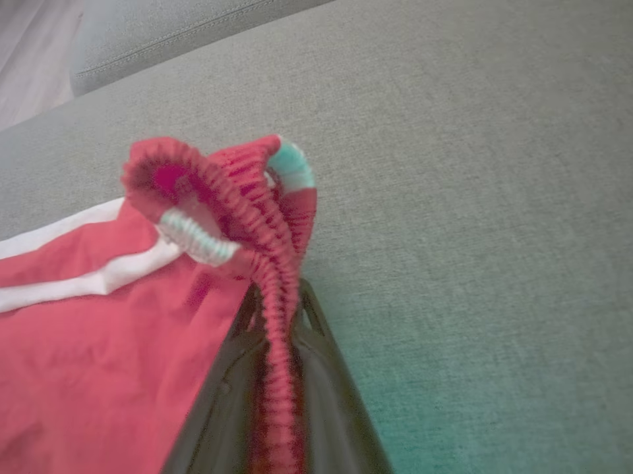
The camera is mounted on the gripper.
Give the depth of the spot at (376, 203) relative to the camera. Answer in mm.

Around 169 mm.

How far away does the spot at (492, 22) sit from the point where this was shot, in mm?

Estimated at 238 mm.

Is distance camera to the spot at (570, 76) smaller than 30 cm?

Yes

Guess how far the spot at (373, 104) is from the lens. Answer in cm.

It's about 20.8 cm away.

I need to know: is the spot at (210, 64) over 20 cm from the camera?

Yes

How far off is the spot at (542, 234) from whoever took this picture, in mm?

Maybe 152 mm.

